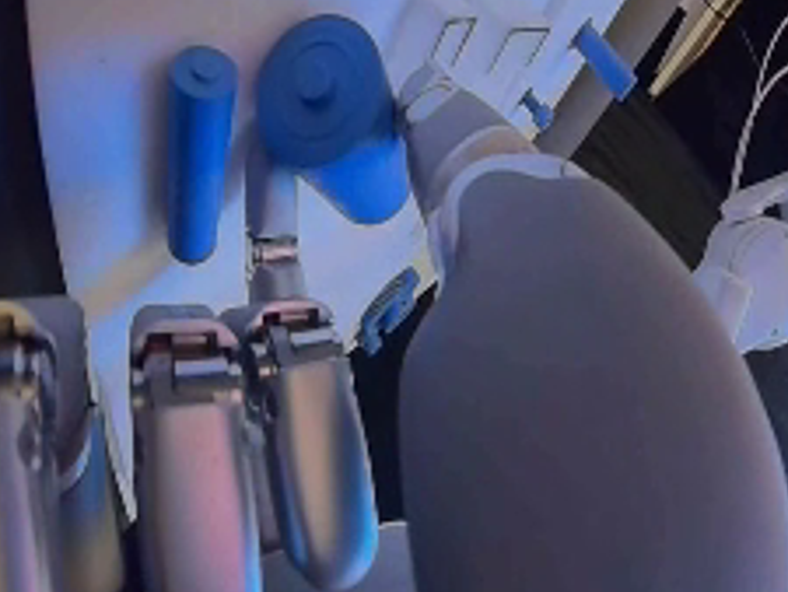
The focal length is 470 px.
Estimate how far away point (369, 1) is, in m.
0.129
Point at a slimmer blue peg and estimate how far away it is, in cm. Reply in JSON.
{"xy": [201, 145], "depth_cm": 9.4}
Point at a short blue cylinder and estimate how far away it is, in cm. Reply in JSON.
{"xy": [330, 110], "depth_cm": 11.8}
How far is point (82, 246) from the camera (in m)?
0.107
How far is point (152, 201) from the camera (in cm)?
11.7
